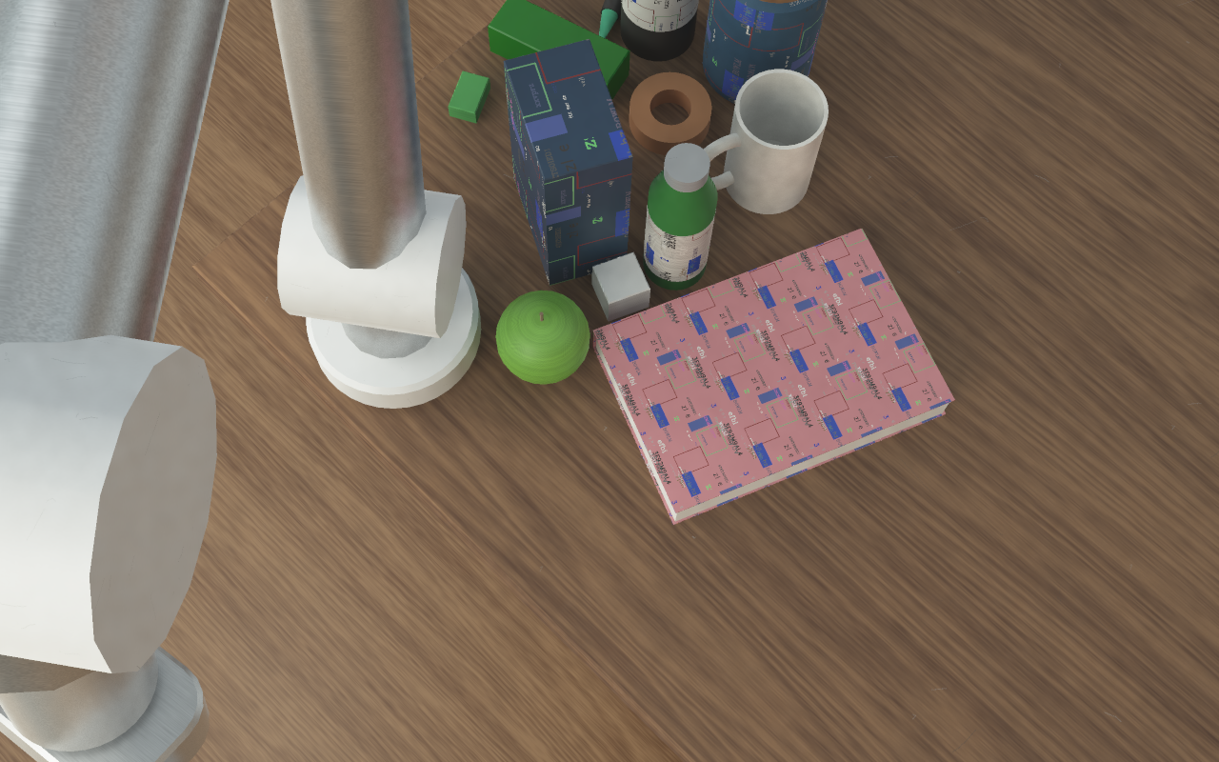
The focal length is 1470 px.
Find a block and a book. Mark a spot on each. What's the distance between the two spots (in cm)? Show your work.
Block: at (469, 97), depth: about 113.5 cm
Book: at (769, 374), depth: about 103.9 cm
Difference in the image plane: about 30.8 cm
Depth difference = 113.5 - 103.9 = 9.6 cm
Distance = sqrt(difference in the image plane^2 + depth difference^2) = sqrt(30.8^2 + 9.6^2) = 32.3 cm
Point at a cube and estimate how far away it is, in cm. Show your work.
Location: (621, 286)
Edge pixels: (611, 260), (630, 313)
Size in the image = sqrt((630 - 611)^2 + (313 - 260)^2) = 56 px
Physical size: about 4.1 cm
Depth = focal length * physical size / size in the image = 1470 * 4.1 / 56 = 107.6 cm
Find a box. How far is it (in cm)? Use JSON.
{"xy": [569, 159], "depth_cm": 95.2}
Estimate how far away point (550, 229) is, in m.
1.011
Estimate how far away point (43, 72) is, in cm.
41.9
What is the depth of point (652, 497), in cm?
103.5
